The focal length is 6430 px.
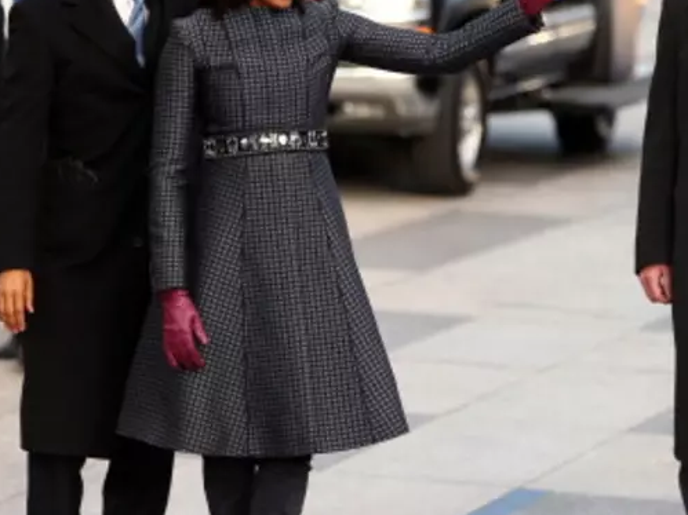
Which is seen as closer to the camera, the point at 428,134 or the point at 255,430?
the point at 255,430

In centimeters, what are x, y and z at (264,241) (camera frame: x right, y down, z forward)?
(-17, -3, 1385)

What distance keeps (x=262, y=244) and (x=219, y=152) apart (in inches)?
8.7

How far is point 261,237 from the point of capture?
13850 millimetres

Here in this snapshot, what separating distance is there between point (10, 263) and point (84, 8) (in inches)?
23.4

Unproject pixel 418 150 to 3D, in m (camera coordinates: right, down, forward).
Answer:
(0.38, -0.55, 33.01)

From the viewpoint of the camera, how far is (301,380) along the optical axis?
13875mm

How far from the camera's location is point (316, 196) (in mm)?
13938

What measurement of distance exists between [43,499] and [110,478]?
0.18 metres

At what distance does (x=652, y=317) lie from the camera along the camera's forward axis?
83.6 feet

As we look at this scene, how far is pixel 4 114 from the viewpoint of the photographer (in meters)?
14.3

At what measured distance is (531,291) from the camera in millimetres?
26858

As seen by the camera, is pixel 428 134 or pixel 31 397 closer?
pixel 31 397

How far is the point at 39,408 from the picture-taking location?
14.5 m

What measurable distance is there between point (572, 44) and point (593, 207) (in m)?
3.05

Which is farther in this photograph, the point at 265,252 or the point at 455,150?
the point at 455,150

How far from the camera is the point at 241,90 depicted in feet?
45.1

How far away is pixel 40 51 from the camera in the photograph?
14304 mm

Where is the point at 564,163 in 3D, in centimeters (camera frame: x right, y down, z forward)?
(128, -55, 3721)

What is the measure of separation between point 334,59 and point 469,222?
686 inches

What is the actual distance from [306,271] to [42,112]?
0.79m
